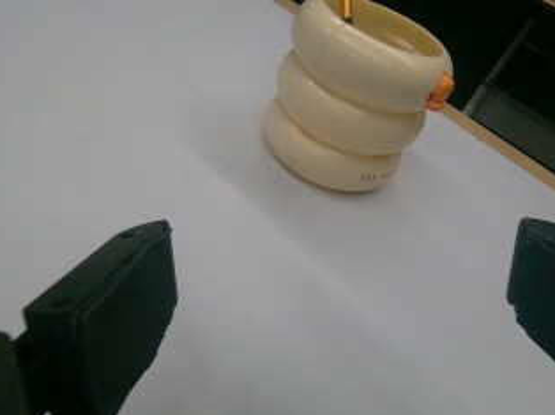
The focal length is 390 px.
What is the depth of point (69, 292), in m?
0.063
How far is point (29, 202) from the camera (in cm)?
18.0
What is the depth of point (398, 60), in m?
0.202
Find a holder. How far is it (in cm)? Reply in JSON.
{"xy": [356, 98], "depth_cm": 21.3}
